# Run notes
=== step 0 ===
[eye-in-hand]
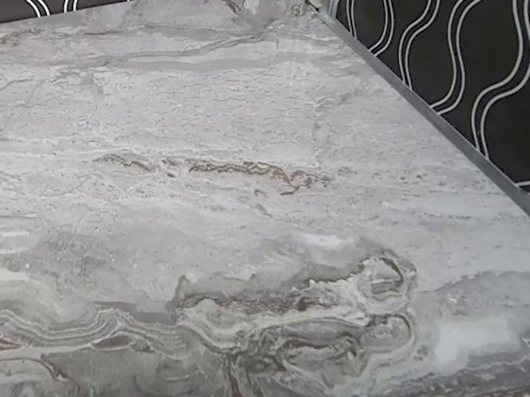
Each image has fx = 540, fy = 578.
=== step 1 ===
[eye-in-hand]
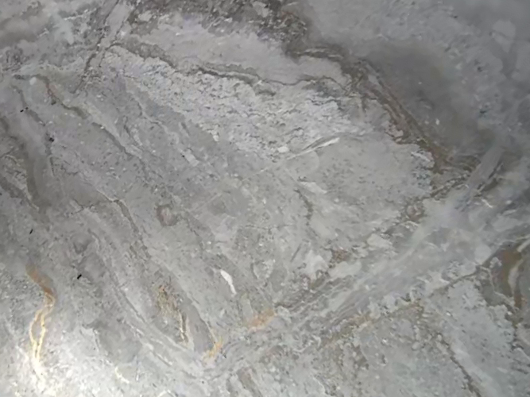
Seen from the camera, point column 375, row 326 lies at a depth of 0.319 m.
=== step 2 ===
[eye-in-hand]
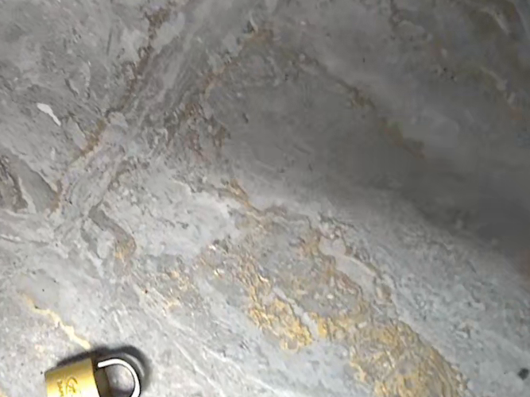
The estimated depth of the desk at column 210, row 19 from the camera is 0.213 m.
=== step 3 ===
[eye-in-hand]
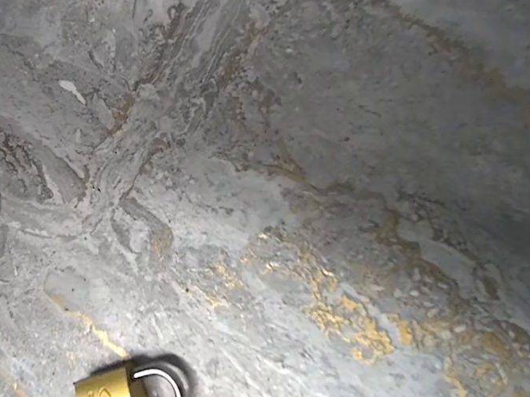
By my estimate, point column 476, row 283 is 0.173 m from the camera.
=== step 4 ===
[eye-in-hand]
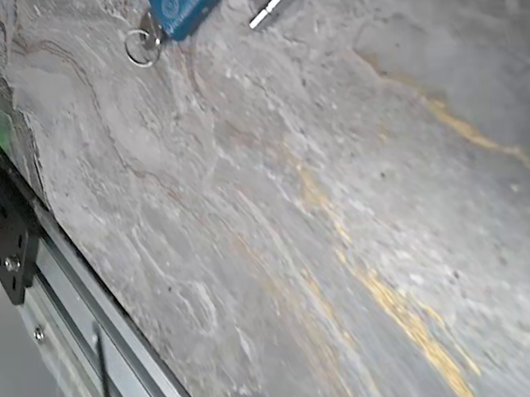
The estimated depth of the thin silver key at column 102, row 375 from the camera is 0.299 m.
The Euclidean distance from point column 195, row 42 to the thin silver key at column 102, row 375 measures 0.184 m.
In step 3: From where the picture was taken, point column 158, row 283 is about 0.196 m away.
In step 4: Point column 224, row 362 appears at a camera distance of 0.238 m.
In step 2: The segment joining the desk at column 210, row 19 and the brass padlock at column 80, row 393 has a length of 0.154 m.
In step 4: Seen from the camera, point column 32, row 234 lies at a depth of 0.346 m.
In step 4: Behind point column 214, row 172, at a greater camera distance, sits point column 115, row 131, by 0.049 m.
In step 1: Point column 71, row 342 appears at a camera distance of 0.317 m.
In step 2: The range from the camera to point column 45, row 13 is 0.221 m.
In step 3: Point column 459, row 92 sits 0.171 m from the camera.
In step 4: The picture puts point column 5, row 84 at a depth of 0.377 m.
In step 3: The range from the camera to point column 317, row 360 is 0.184 m.
